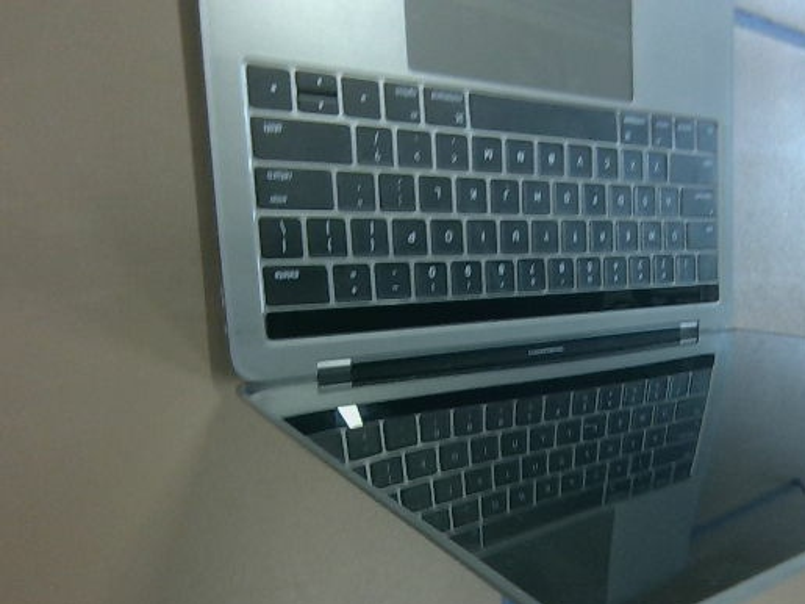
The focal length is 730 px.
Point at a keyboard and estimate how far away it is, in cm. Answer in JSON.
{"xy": [418, 204], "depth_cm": 32.0}
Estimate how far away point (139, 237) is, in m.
0.263
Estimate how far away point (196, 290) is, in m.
0.277
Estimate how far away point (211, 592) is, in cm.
29.0
